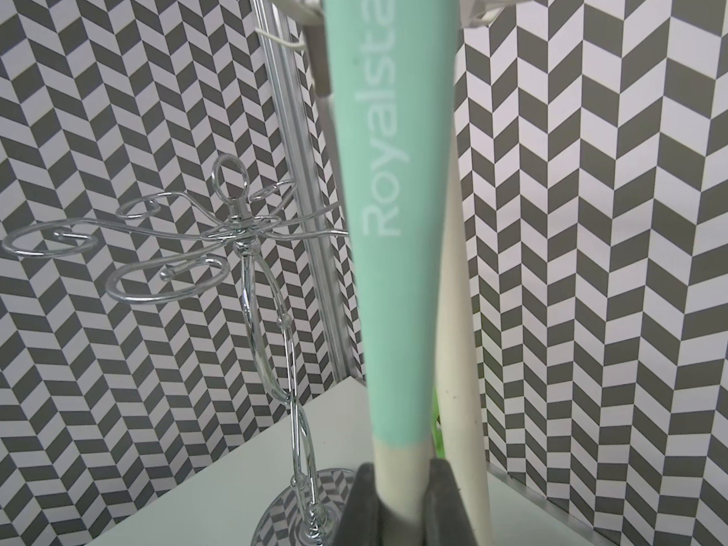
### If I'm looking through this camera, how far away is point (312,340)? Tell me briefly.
The estimated depth of point (312,340) from the camera is 0.640 m.

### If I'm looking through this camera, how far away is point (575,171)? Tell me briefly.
The estimated depth of point (575,171) from the camera is 0.282 m.

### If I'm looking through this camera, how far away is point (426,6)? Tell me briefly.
The estimated depth of point (426,6) from the camera is 0.042 m.

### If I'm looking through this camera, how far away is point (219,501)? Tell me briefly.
The estimated depth of point (219,501) from the camera is 0.483 m.

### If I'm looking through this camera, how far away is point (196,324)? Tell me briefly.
The estimated depth of point (196,324) from the camera is 0.527 m.

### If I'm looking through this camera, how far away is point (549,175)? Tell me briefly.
The estimated depth of point (549,175) from the camera is 0.298 m.

